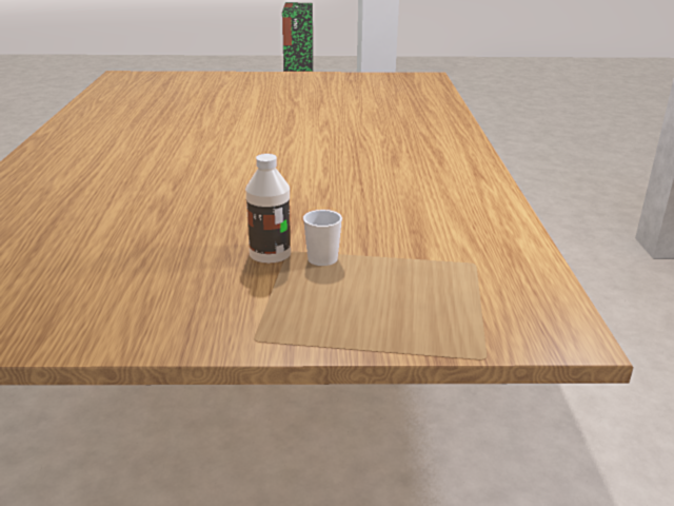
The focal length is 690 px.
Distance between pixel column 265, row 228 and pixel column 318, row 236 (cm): 8 cm
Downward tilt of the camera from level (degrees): 28°
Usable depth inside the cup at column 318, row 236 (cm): 6 cm
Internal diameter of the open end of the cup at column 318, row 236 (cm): 5 cm
